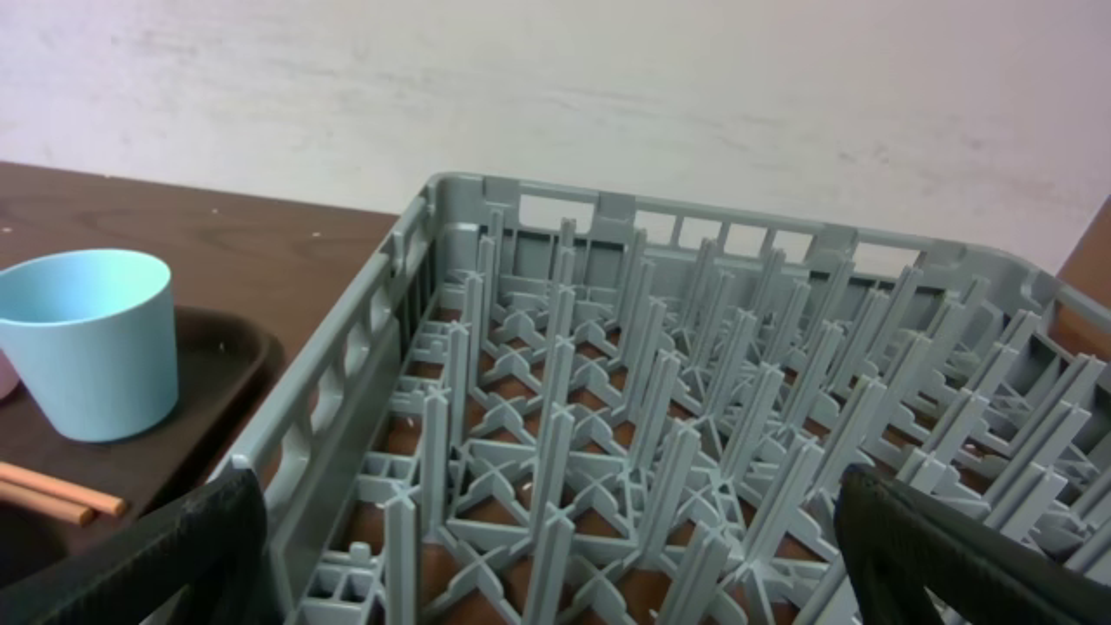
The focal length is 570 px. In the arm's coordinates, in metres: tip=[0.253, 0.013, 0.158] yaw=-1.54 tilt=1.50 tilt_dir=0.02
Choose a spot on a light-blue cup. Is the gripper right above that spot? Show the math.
Light-blue cup: at (87, 339)
Spot straight below the gripper: below the picture
Error right in the picture ≈ -0.208 m
Error up in the picture ≈ 0.152 m
Picture right, in the arm's axes = (cos(yaw), sin(yaw)) = (cos(-1.54), sin(-1.54)) = (0.031, -1.000)
Picture up, in the arm's axes = (-sin(yaw), cos(yaw)) = (1.000, 0.031)
Move = error right × picture right + error up × picture up = -0.208 × (0.031, -1.000) + 0.152 × (1.000, 0.031) = (0.146, 0.213) m
New position = tip + move = (0.253, 0.013) + (0.146, 0.213) = (0.399, 0.226) m
Distance to move = √(0.146² + 0.213²) = 0.258 m
Lined up (within 0.02 m)? 0.258 ≥ 0.02, so no
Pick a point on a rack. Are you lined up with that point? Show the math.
Rack: at (696, 400)
Spot straight below the gripper: below the picture
Error right in the picture ≈ 0.113 m
Error up in the picture ≈ 0.238 m
Picture right, in the arm's axes = (cos(yaw), sin(yaw)) = (cos(-1.54), sin(-1.54)) = (0.031, -1.000)
Picture up, in the arm's axes = (-sin(yaw), cos(yaw)) = (1.000, 0.031)
Move = error right × picture right + error up × picture up = 0.113 × (0.031, -1.000) + 0.238 × (1.000, 0.031) = (0.242, -0.106) m
New position = tip + move = (0.253, 0.013) + (0.242, -0.106) = (0.495, -0.093) m
Distance to move = √(0.242² + (-0.106)²) = 0.264 m
Lined up (within 0.02 m)? 0.264 ≥ 0.02, so no
